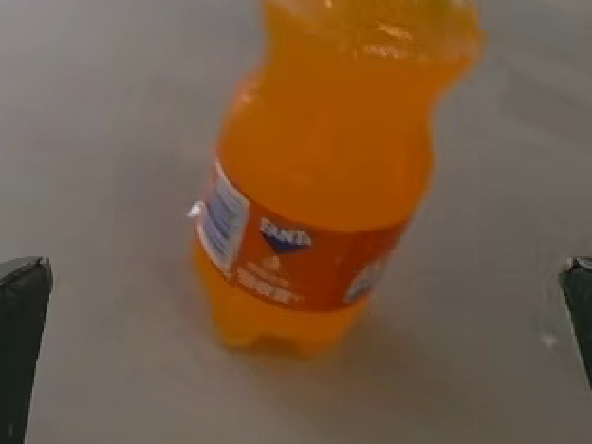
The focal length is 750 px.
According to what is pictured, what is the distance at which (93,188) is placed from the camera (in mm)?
250

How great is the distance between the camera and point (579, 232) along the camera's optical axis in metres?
0.302

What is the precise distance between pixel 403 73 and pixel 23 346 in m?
0.102

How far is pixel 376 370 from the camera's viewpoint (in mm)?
223

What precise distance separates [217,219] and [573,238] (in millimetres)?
163

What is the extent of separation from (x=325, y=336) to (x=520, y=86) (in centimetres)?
21.7

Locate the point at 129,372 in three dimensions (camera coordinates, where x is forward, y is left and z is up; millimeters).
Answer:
(202, 45, -41)

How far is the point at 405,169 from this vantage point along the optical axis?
183 millimetres

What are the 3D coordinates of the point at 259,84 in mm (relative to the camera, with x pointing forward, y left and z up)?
(172, 9, 31)

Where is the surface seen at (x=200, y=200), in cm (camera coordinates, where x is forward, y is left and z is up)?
(25.8, 3.3, 0.7)

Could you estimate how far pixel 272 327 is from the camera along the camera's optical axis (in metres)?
0.209

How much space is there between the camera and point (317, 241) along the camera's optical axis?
7.24 inches

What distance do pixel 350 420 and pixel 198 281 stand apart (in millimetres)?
63

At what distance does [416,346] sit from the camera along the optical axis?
233 millimetres

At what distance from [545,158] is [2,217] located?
0.228m

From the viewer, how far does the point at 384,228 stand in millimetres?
188

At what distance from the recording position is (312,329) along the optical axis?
210 millimetres

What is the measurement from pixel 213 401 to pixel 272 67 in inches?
3.61
